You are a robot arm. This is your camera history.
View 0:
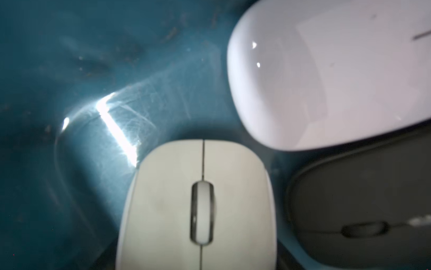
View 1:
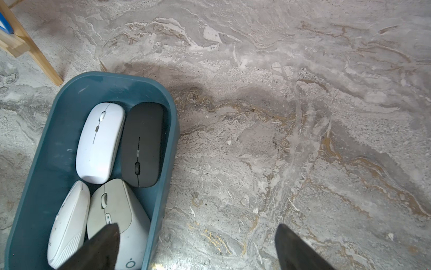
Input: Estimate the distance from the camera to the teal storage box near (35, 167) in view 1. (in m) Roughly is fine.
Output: 0.19
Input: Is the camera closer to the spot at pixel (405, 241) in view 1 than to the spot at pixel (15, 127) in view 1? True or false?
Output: True.
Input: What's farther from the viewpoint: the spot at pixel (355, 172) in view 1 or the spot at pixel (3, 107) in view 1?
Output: spot at pixel (3, 107) in view 1
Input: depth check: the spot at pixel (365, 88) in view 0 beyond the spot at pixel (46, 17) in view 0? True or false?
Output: True.
